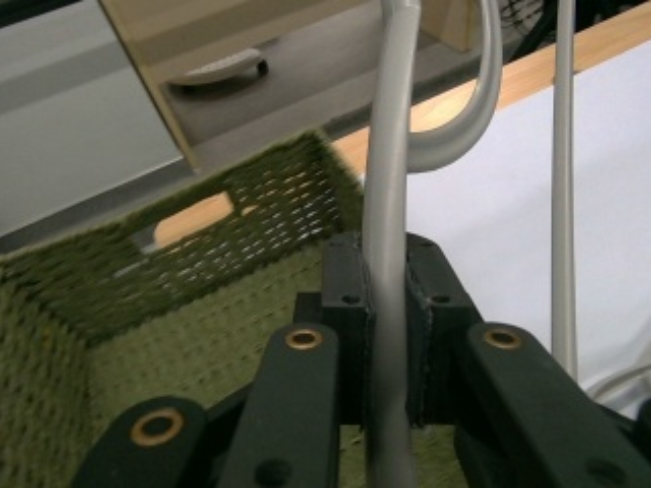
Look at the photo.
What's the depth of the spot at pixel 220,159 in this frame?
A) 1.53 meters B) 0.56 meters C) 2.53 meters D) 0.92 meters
A) 1.53 meters

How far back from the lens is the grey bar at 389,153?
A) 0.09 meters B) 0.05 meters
A) 0.09 meters

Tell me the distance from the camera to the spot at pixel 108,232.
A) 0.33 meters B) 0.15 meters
A) 0.33 meters

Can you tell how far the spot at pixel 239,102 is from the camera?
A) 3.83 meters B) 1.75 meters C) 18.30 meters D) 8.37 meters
B) 1.75 meters

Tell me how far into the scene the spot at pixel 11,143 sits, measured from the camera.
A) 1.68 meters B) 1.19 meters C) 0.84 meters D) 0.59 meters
B) 1.19 meters

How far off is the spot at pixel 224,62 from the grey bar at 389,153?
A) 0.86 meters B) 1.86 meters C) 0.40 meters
B) 1.86 meters

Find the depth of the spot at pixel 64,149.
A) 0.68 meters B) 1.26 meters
B) 1.26 meters

